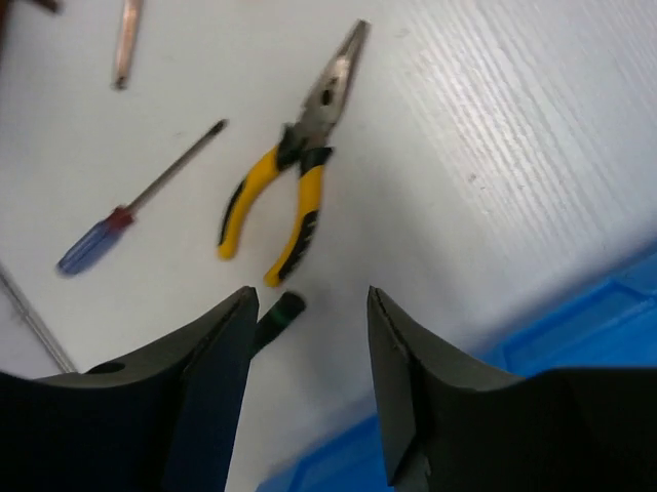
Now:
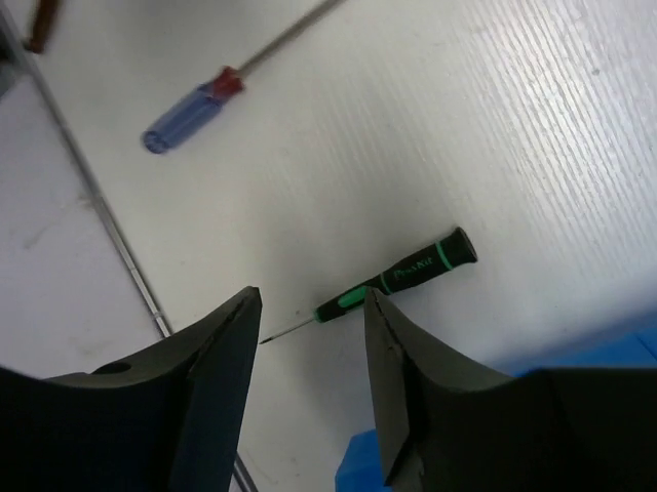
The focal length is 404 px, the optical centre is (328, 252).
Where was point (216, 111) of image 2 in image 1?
[115, 240]
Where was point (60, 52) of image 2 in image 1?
out of view
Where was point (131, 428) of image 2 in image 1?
on the gripper
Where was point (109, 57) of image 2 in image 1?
[21, 200]
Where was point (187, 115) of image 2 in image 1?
[91, 245]
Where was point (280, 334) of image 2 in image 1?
hidden
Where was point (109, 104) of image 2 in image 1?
[25, 237]
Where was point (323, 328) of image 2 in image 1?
hidden
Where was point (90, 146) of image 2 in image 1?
[13, 271]
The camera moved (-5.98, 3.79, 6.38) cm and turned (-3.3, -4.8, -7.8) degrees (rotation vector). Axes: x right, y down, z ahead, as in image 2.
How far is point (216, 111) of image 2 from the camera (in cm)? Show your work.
Same point in image 1: (115, 240)
Lens distortion: small
Without the rotation = (115, 240) rotated by (3.3, 4.8, 7.8) degrees = (160, 192)
Disparity in y = 192 − 111 = 81 px
Pixels from centre = 192 − 252 = -60 px
Depth = (focal length × move down − pixels from centre × move ahead) ÷ disparity = (404 × 3.79 − (-60) × 6.38) ÷ 81 = (1531.16 − (-382.8)) ÷ 81 = 1913.96 ÷ 81 = 23.6 cm
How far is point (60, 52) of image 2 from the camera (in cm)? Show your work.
Same point in image 1: out of view, so can't triangulate
Estimated depth ≈ 26.8 cm
